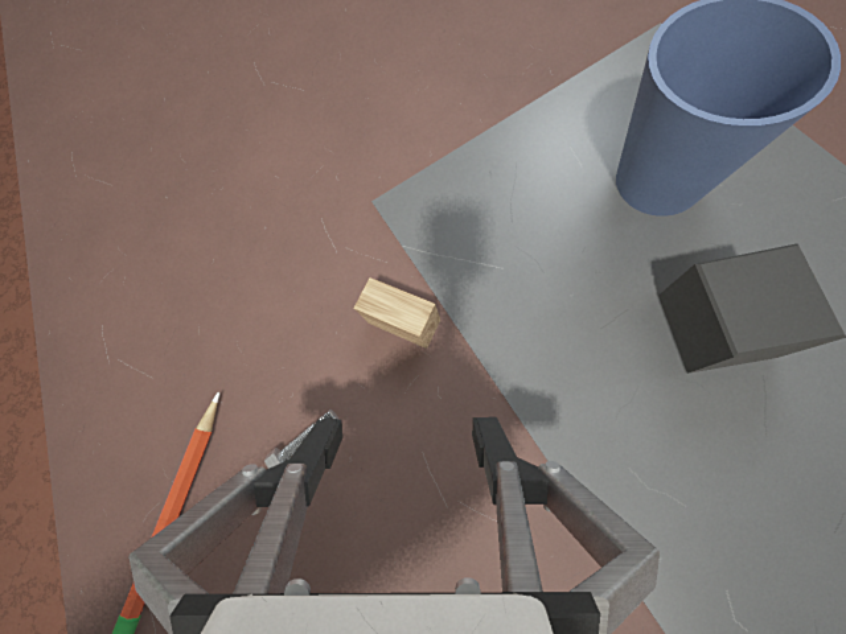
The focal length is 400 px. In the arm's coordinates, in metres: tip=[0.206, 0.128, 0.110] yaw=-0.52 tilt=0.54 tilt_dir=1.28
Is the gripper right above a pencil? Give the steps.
Pencil: at (171, 509)
Going straight down, the gripper lands at: (421, 430)
Gap right in the image ≈ -0.134 m
Gap up in the image ≈ -0.038 m
Image right, in the arm's axes = (cos(yaw), sin(yaw)) = (cos(-0.52), sin(-0.52)) = (0.868, -0.497)
Image up, in the arm's axes = (-sin(yaw), cos(yaw)) = (0.497, 0.868)
Move = gap right · image right + gap up · image up = -0.134 · (0.868, -0.497) + (-0.038) · (0.497, 0.868) = (-0.135, 0.034) m
New position = tip + move = (0.206, 0.128) + (-0.135, 0.034) = (0.071, 0.162) m
Distance to move = √((-0.135)² + 0.034²) = 0.139 m
Lined up (within 0.02 m)? 0.139 ≥ 0.02, so no
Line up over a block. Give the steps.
Block: at (398, 312)
Going straight down, the gripper lands at: (421, 430)
Gap right in the image ≈ -0.007 m
Gap up in the image ≈ 0.058 m
Image right, in the arm's axes = (cos(yaw), sin(yaw)) = (cos(-0.52), sin(-0.52)) = (0.868, -0.497)
Image up, in the arm's axes = (-sin(yaw), cos(yaw)) = (0.497, 0.868)
Move = gap right · image right + gap up · image up = -0.007 · (0.868, -0.497) + 0.058 · (0.497, 0.868) = (0.023, 0.054) m
New position = tip + move = (0.206, 0.128) + (0.023, 0.054) = (0.229, 0.182) m
Distance to move = √(0.023² + 0.054²) = 0.059 m
Lined up before the move (within 0.02 m)? 0.059 ≥ 0.02, so no
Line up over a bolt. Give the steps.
Bolt: at (290, 448)
Going straight down, the gripper lands at: (421, 430)
Gap right in the image ≈ -0.069 m
Gap up in the image ≈ -0.008 m
Image right, in the arm's axes = (cos(yaw), sin(yaw)) = (cos(-0.52), sin(-0.52)) = (0.868, -0.497)
Image up, in the arm's axes = (-sin(yaw), cos(yaw)) = (0.497, 0.868)
Move = gap right · image right + gap up · image up = -0.069 · (0.868, -0.497) + (-0.008) · (0.497, 0.868) = (-0.064, 0.027) m
New position = tip + move = (0.206, 0.128) + (-0.064, 0.027) = (0.142, 0.155) m
Distance to move = √((-0.064)² + 0.027²) = 0.069 m
Lined up before the move (within 0.02 m)? 0.069 ≥ 0.02, so no
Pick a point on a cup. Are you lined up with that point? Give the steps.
Cup: at (725, 79)
Going straight down, the gripper lands at: (421, 430)
Gap right in the image ≈ 0.159 m
Gap up in the image ≈ 0.163 m
Image right, in the arm's axes = (cos(yaw), sin(yaw)) = (cos(-0.52), sin(-0.52)) = (0.868, -0.497)
Image up, in the arm's axes = (-sin(yaw), cos(yaw)) = (0.497, 0.868)
Move = gap right · image right + gap up · image up = 0.159 · (0.868, -0.497) + 0.163 · (0.497, 0.868) = (0.219, 0.062) m
New position = tip + move = (0.206, 0.128) + (0.219, 0.062) = (0.425, 0.190) m
Distance to move = √(0.219² + 0.062²) = 0.228 m
Lined up (within 0.02 m)? 0.228 ≥ 0.02, so no
